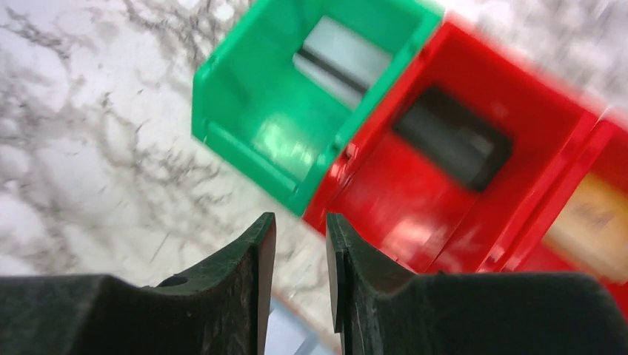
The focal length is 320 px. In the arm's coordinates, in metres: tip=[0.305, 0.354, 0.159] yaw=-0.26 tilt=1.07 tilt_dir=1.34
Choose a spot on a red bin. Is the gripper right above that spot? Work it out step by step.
Red bin: at (415, 214)
Going straight down, the gripper lands at: (314, 227)
Error right in the picture ≈ 0.086 m
Error up in the picture ≈ 0.011 m
Picture right, in the arm's axes = (cos(yaw), sin(yaw)) = (cos(-0.26), sin(-0.26)) = (0.966, -0.257)
Picture up, in the arm's axes = (-sin(yaw), cos(yaw)) = (0.257, 0.966)
Move = error right × picture right + error up × picture up = 0.086 × (0.966, -0.257) + 0.011 × (0.257, 0.966) = (0.086, -0.011) m
Goal = tip + move = (0.305, 0.354) + (0.086, -0.011) = (0.391, 0.343) m
Length of the move = √(0.086² + (-0.011)²) = 0.087 m
Lined up (within 0.02 m)? 0.087 ≥ 0.02, so no
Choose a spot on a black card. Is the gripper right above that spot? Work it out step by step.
Black card: at (454, 148)
Going straight down, the gripper lands at: (314, 227)
Error right in the picture ≈ 0.120 m
Error up in the picture ≈ 0.066 m
Picture right, in the arm's axes = (cos(yaw), sin(yaw)) = (cos(-0.26), sin(-0.26)) = (0.966, -0.257)
Picture up, in the arm's axes = (-sin(yaw), cos(yaw)) = (0.257, 0.966)
Move = error right × picture right + error up × picture up = 0.120 × (0.966, -0.257) + 0.066 × (0.257, 0.966) = (0.133, 0.033) m
Goal = tip + move = (0.305, 0.354) + (0.133, 0.033) = (0.438, 0.387) m
Length of the move = √(0.133² + 0.033²) = 0.137 m
Lined up (within 0.02 m)? 0.137 ≥ 0.02, so no
